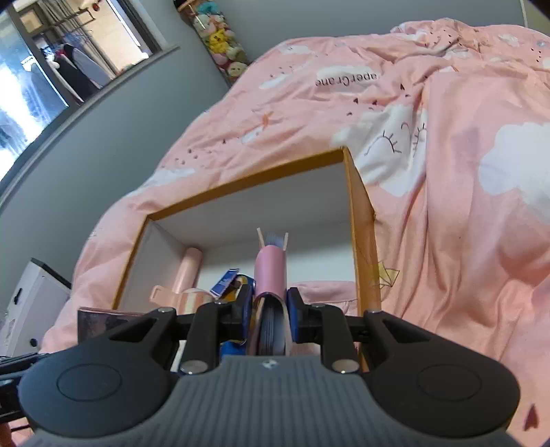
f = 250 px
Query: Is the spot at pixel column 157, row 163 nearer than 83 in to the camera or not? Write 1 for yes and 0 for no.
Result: 1
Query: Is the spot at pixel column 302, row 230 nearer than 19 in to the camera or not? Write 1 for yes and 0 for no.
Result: 1
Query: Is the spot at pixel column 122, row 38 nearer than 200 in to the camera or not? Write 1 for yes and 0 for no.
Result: 1
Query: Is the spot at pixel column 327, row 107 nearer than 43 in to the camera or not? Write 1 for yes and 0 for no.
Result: 1
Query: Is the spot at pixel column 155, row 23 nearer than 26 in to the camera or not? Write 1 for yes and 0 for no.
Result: 0
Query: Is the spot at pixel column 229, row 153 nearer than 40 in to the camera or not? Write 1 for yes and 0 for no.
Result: 1
